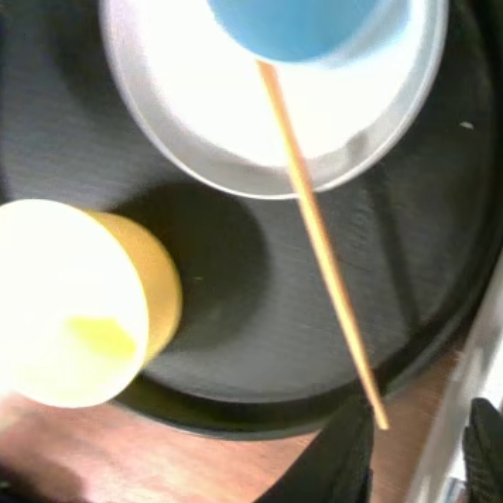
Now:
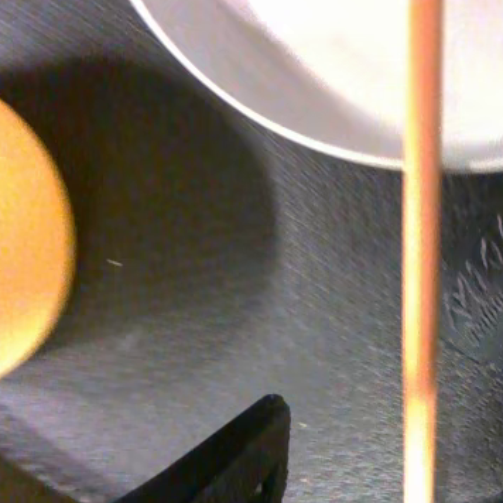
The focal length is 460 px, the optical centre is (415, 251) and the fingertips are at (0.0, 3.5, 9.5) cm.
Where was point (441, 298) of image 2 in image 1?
[342, 246]
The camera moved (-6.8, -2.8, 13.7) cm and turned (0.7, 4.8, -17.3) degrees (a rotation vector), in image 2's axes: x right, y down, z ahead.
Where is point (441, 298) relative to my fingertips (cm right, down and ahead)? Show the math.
Match in image 1: (342, 246)
Lens distortion: small
Corrected for the turn = (342, 246) rotated by (-0.7, -4.8, 17.3) degrees = (307, 224)
Parallax in x = 307 - 441 = -134 px
Pixels from centre = 307 - 415 = -108 px
Depth = (focal length * move right - pixels from centre * move ahead) / parallax = (460 * (-6.8) - (-108) * 13.7) / (-134) = (-3128 - (-1479.6)) / (-134) = -1648.4 / (-134) = 12.3 cm
Right of the camera = (x - centre x) * depth / focal length = (441 - 415) * 12.3 / 460 = 0.7 cm
Down from the camera = (y - centre y) * depth / focal length = (298 - 251) * 12.3 / 460 = 1.3 cm
From the fingertips = (right, down, depth) - fingertips = (0.7, 1.3, 12.3) - (0.0, 3.5, 9.5) = (0.7, -2.2, 2.8) cm
If I closed now, would that point be between the fingertips? no
